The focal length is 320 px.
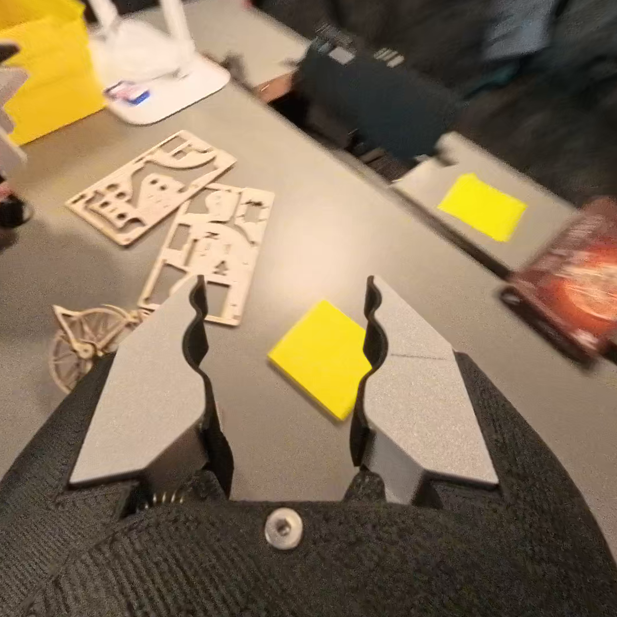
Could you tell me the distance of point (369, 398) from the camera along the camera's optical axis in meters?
0.08

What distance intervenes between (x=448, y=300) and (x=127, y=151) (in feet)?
1.31

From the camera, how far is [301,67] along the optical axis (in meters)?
0.49

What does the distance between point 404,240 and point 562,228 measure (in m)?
0.21

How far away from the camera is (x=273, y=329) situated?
0.953 feet

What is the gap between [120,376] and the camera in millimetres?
80

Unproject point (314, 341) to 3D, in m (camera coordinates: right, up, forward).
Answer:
(0.004, -0.029, 0.284)

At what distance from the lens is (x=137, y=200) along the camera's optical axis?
0.33 m

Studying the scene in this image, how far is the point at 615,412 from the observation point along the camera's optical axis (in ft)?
1.00

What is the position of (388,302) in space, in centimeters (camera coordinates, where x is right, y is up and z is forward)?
(2.7, 0.2, 11.4)

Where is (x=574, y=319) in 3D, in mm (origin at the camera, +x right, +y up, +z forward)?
(248, -10, 321)

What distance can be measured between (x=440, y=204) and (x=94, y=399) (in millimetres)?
414

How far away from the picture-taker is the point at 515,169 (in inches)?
63.47

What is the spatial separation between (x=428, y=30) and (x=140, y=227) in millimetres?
2783

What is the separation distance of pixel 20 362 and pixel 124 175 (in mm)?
217

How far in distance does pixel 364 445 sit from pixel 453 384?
0.03 metres

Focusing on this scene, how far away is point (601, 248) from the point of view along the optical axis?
0.37 m

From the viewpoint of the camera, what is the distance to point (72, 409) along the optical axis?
0.07 meters
